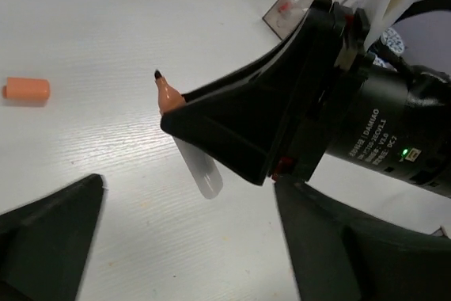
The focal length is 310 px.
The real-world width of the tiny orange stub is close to 2 cm.
